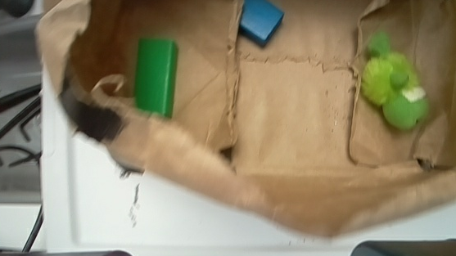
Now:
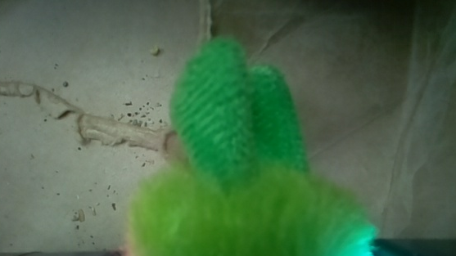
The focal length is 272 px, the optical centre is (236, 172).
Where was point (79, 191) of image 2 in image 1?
[326, 89]
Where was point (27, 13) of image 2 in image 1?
[297, 44]
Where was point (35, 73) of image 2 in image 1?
[306, 61]
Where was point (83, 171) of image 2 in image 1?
[326, 84]
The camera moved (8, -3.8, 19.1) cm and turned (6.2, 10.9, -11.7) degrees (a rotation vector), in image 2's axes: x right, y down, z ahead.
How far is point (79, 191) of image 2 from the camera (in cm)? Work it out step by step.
In image 1: (326, 89)
Lens distortion: small
Without the rotation = (326, 89) rotated by (-6.2, -10.9, 11.7) degrees = (281, 137)
Shift in x = 281 - 79 = 202 px
Pixels from centre = 281 - 236 = 45 px
Depth = (focal length * move right - pixels from centre * move ahead) / shift = (272 * 8 - 45 * 19.1) / 202 = (2176 - 859.5) / 202 = 1316.5 / 202 = 6.5 cm
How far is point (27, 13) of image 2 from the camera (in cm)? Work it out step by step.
In image 1: (297, 44)
Lens distortion: too large to triangulate
Depth by eye ≈ 6.1 cm
